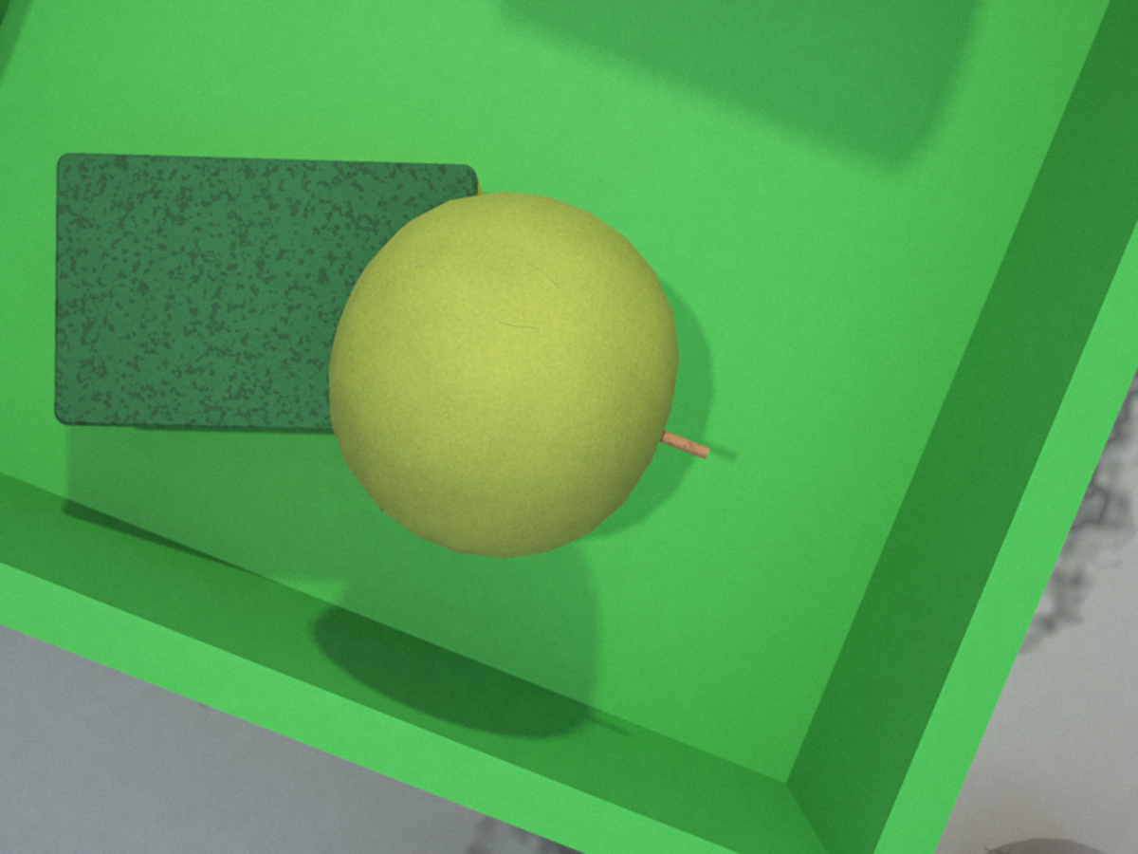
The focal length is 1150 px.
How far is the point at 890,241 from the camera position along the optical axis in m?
0.32

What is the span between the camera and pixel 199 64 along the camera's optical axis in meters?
0.31

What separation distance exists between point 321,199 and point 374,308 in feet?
0.24

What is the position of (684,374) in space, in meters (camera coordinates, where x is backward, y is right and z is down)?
(-0.315, 0.032, -0.014)

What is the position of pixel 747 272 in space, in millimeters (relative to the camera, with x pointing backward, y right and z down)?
(-315, 49, -42)

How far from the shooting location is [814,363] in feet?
1.04

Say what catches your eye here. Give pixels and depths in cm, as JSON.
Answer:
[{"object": "sponge", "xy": [217, 282], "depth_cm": 27.3}]

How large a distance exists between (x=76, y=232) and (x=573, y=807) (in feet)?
0.58

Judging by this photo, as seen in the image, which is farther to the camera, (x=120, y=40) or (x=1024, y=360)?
(x=120, y=40)

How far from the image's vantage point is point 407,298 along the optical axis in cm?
20.8

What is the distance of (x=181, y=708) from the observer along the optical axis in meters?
0.32

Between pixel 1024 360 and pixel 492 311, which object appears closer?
pixel 492 311

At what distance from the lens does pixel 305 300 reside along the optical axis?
0.27m

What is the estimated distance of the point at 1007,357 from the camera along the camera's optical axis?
0.934 feet

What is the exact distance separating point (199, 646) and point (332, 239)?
99 mm

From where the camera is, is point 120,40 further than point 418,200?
Yes

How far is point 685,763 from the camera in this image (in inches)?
11.80

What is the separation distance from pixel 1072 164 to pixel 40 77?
0.895 feet
